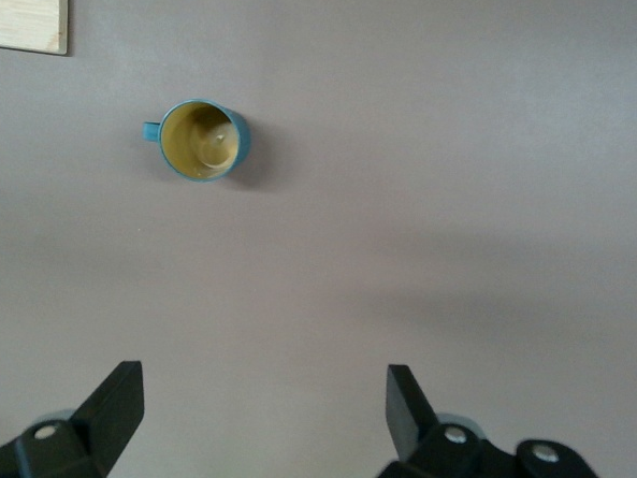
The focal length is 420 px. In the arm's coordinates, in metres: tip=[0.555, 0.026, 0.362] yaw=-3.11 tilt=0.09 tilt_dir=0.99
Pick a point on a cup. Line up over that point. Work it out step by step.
Cup: pixel (201, 136)
Going straight down, the gripper lands at: (299, 214)
Gap right in the picture ≈ -0.118 m
Gap up in the picture ≈ 0.096 m
Picture right, in the arm's axes = (cos(yaw), sin(yaw)) = (cos(-3.11), sin(-3.11)) = (-1.000, -0.032)
Picture up, in the arm's axes = (-sin(yaw), cos(yaw)) = (0.032, -1.000)
Move = gap right × picture right + gap up × picture up = -0.118 × (-1.000, -0.032) + 0.096 × (0.032, -1.000) = (0.121, -0.092) m
New position = tip + move = (0.555, 0.026) + (0.121, -0.092) = (0.676, -0.066) m
Length of the move = √(0.121² + (-0.092)²) = 0.152 m
Lined up already (within 0.02 m)? 0.152 ≥ 0.02, so no
